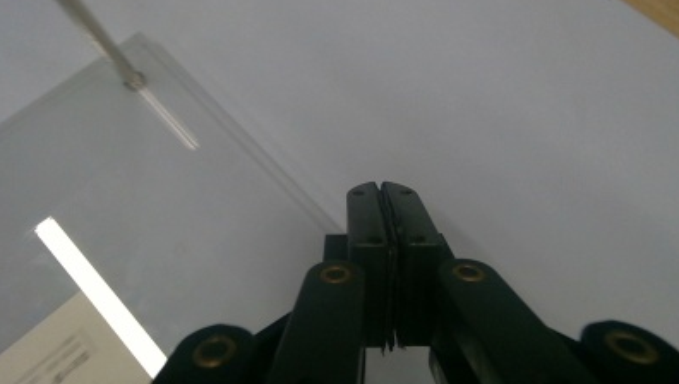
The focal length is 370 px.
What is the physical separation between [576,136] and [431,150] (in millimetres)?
58

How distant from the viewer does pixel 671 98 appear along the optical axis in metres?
0.147

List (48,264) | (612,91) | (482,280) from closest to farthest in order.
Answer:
(482,280) < (48,264) < (612,91)

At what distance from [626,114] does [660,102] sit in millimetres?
17

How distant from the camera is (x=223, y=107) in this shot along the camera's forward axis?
14.2 cm

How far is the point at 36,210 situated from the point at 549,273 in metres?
0.175

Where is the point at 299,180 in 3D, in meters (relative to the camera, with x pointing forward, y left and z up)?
(0.133, 0.014, 0.004)

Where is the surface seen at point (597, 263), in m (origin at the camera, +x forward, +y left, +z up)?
(0.126, -0.089, -0.024)

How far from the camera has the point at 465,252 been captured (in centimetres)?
12.6

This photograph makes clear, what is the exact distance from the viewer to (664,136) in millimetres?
142

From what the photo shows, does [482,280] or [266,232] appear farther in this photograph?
[266,232]

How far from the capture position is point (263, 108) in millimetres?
142

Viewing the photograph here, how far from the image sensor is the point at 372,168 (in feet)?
0.443

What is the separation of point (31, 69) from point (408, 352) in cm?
17.4

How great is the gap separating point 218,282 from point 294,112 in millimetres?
67

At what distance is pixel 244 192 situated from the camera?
13.1 cm

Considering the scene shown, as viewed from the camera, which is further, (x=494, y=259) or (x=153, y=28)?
(x=153, y=28)

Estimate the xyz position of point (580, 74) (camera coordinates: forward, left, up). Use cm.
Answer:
(15.0, -9.9, 4.8)

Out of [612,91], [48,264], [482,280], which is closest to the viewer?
[482,280]

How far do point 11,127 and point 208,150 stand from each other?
0.073 meters

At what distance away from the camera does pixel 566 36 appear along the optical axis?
0.156 m

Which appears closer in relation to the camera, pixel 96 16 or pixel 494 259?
pixel 494 259

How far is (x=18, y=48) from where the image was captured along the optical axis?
5.82 inches
